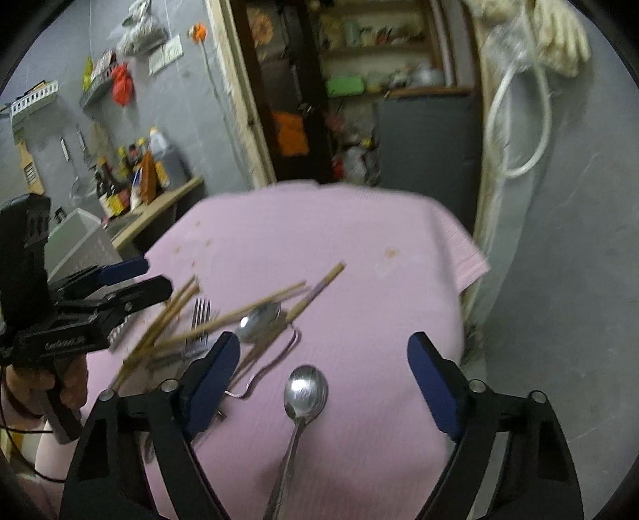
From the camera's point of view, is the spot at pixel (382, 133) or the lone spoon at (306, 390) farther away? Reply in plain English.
In this photo, of the lone spoon at (306, 390) and the spot at pixel (382, 133), the more distant one is the spot at pixel (382, 133).

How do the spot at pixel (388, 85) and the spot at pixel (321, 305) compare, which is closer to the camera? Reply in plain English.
Between the spot at pixel (321, 305) and the spot at pixel (388, 85), the nearer to the camera turns out to be the spot at pixel (321, 305).

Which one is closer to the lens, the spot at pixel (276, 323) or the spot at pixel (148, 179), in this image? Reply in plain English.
Of the spot at pixel (276, 323) and the spot at pixel (148, 179), nearest the camera position is the spot at pixel (276, 323).

